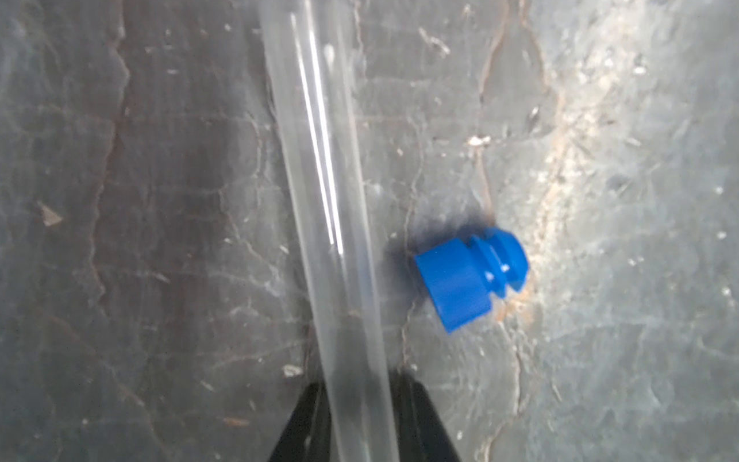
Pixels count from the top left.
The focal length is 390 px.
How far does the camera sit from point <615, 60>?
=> Maybe 7.5 centimetres.
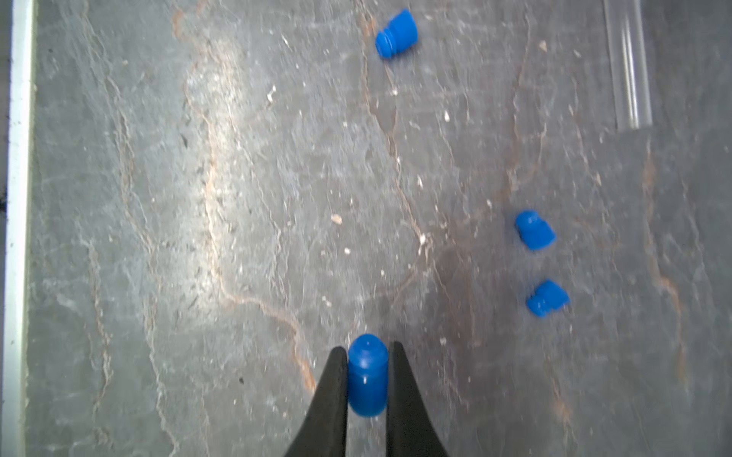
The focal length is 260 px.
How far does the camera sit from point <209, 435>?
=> Maybe 15.3 centimetres.
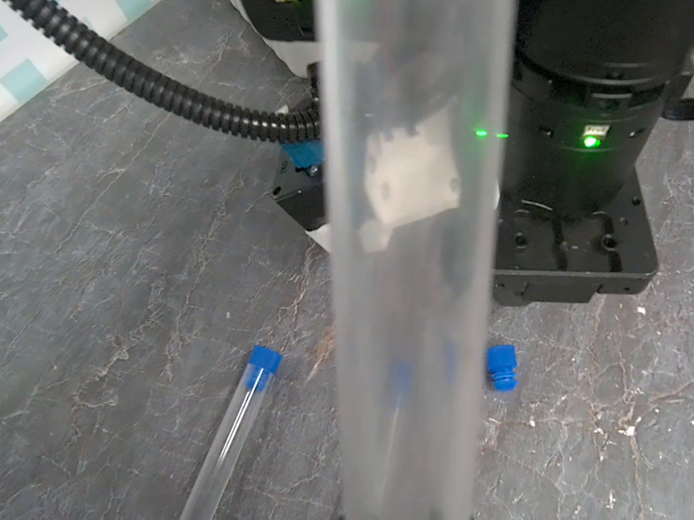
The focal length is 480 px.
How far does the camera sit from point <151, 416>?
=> Maybe 28.0 centimetres.
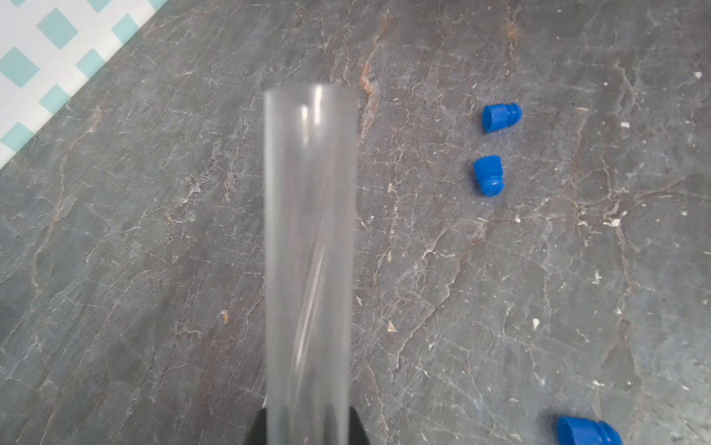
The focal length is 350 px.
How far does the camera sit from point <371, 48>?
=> Maybe 30.9 centimetres.
